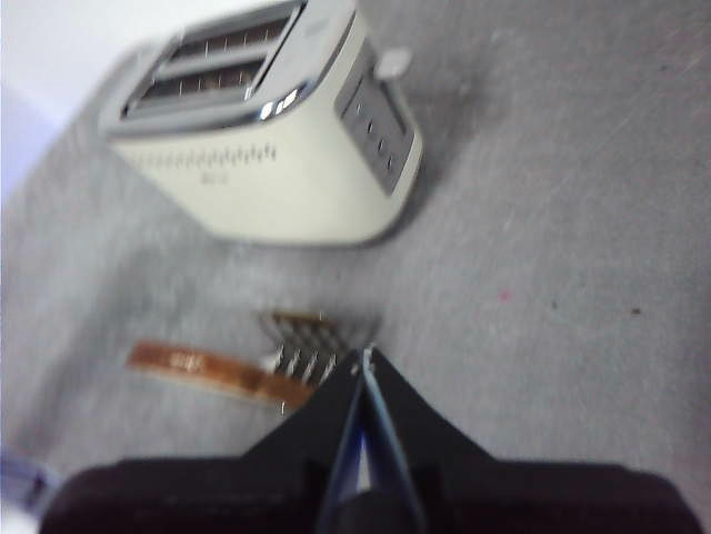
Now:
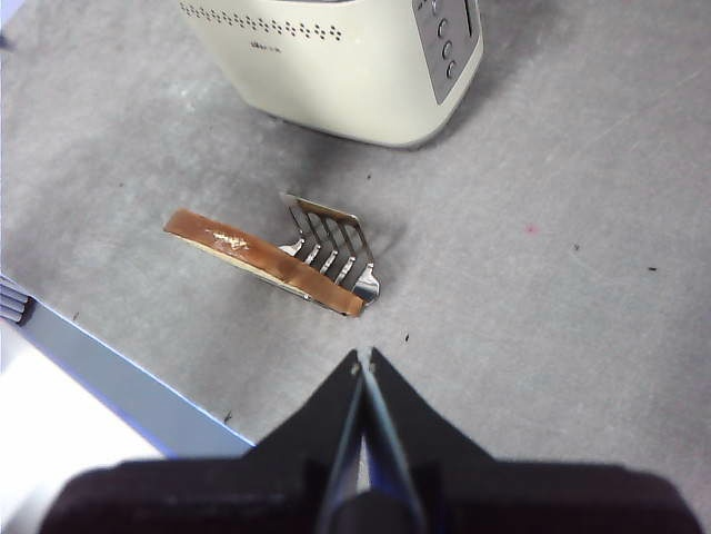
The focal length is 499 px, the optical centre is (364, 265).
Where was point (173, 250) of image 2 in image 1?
[153, 389]
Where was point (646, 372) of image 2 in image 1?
[659, 422]
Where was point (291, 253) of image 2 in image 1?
[271, 367]
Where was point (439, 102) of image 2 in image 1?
[388, 195]
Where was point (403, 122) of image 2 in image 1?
[358, 219]
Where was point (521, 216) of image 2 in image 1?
[492, 285]
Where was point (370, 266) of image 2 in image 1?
hidden
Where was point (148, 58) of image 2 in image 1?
[124, 213]
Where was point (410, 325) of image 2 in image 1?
hidden
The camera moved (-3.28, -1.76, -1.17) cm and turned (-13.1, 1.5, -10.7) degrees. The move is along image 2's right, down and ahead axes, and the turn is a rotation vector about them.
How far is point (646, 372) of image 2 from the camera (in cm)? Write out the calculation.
Match in image 1: (659, 422)
Lens distortion: small
Without the rotation = (659, 422) rotated by (13.1, -1.5, 10.7) degrees = (605, 349)
Disparity in x = 605 - 646 = -41 px
Pixels from centre = 605 - 364 = 241 px
Depth = (focal length * move right - pixels from centre * move ahead) / disparity = (499 * (-3.28) - 241 * (-1.17)) / (-41) = (-1636.72 - (-281.97)) / (-41) = -1354.75 / (-41) = 33.0 cm
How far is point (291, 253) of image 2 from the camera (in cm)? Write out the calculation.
Match in image 1: (271, 367)
Lens distortion: small
Without the rotation = (271, 367) rotated by (13.1, -1.5, 10.7) degrees = (252, 232)
Disparity in x = 252 - 291 = -39 px
Pixels from centre = 252 - 364 = -112 px
Depth = (focal length * move right - pixels from centre * move ahead) / disparity = (499 * (-3.28) - (-112) * (-1.17)) / (-39) = (-1636.72 - 131.04) / (-39) = -1767.76 / (-39) = 45.3 cm
